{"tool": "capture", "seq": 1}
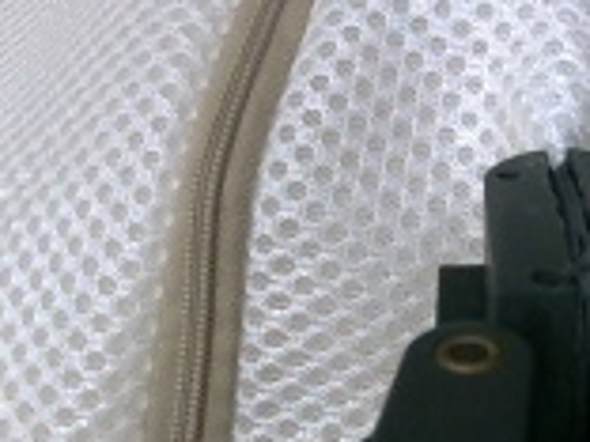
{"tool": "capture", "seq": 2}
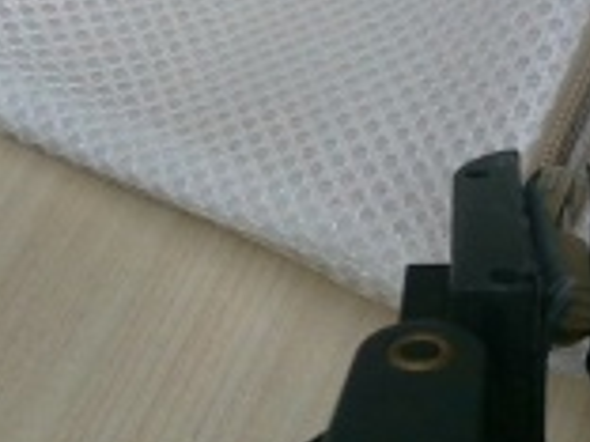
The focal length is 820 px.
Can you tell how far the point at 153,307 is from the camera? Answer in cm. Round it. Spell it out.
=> sixteen centimetres
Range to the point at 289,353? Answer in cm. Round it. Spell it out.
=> fifteen centimetres
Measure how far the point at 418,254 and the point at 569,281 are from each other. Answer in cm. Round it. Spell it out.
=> five centimetres
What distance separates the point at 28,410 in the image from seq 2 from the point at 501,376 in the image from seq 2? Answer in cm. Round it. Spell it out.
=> ten centimetres
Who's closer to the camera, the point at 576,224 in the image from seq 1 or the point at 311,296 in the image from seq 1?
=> the point at 576,224 in the image from seq 1
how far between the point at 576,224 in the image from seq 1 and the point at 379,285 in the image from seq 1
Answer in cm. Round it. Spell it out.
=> five centimetres
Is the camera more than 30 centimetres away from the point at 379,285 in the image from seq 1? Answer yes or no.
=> no
